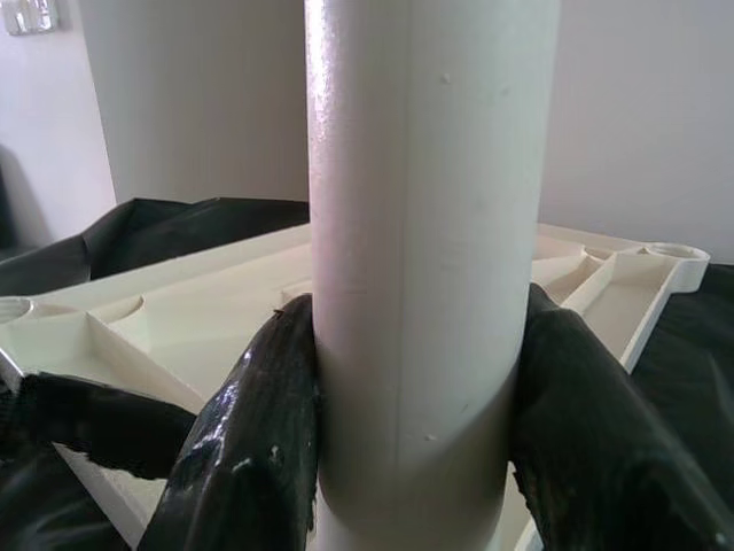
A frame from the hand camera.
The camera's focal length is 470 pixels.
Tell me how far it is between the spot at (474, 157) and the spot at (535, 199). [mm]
13
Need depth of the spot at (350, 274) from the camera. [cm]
6.6
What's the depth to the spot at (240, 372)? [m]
0.067
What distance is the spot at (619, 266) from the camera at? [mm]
442
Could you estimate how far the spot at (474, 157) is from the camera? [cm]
6.0
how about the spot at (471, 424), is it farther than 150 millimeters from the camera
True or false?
false
